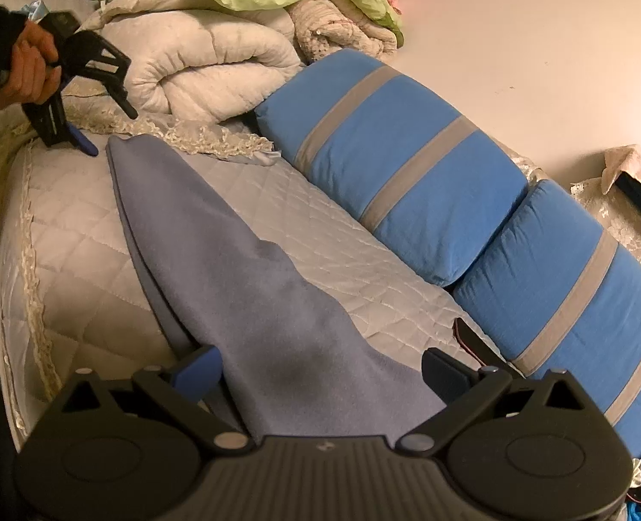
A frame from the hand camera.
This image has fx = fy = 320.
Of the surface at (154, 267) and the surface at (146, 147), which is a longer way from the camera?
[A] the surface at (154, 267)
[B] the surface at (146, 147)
[B] the surface at (146, 147)
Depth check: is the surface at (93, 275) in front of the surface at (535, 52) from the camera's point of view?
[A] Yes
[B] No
[A] Yes
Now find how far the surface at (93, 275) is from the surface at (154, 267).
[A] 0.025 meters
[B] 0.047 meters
[B] 0.047 meters
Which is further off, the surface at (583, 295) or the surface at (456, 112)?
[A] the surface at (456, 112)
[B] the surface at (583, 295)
[A] the surface at (456, 112)
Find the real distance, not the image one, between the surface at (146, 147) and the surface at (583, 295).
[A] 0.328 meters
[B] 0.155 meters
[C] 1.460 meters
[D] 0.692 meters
[D] 0.692 meters
